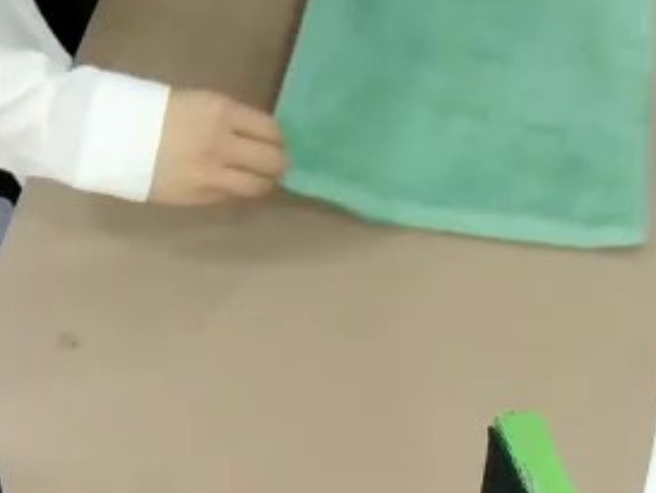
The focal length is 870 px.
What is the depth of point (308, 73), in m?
0.797
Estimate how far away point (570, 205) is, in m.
0.695
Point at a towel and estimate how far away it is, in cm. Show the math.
Location: (474, 58)
Opposite edges: (297, 38), (649, 88)
Size in pixels = √((649 - 297)² + (88 - 38)²) = 356 px
Actual size ≈ 33.1 cm
Distance from the camera = focal length · actual size / size in pixels = 870 · 33.1 / 356 = 80.9 cm
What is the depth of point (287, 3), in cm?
84.0
